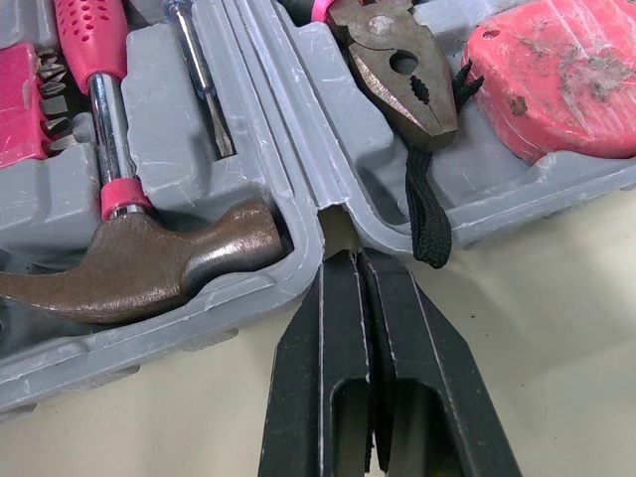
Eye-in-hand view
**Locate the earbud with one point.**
This image doesn't seem to have an earbud in it.

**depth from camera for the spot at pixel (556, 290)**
The camera is 10.9 centimetres from the spot at pixel (556, 290).

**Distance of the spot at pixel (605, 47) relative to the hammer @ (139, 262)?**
They're about 14.2 centimetres apart.

